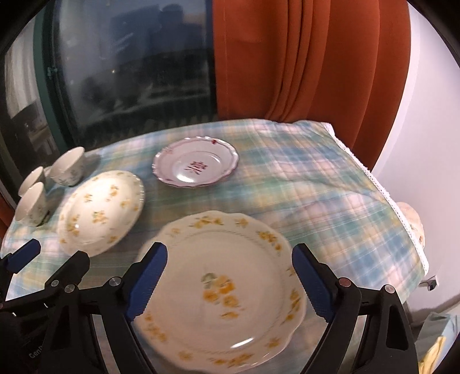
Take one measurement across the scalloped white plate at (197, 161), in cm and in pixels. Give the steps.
Physical size ≈ 17.5 cm
Edges: (152, 166), (238, 157)
Size in the image = √((238 − 152)² + (166 − 157)²) = 86 px
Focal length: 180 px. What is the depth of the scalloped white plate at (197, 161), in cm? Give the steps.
Depth = focal length × physical size / size in the image = 180 × 17.5 / 86 = 36.6 cm
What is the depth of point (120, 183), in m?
0.31
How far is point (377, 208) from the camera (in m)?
0.30
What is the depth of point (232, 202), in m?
0.31
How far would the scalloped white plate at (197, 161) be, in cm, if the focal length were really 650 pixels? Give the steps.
Depth = focal length × physical size / size in the image = 650 × 17.5 / 86 = 132.3 cm
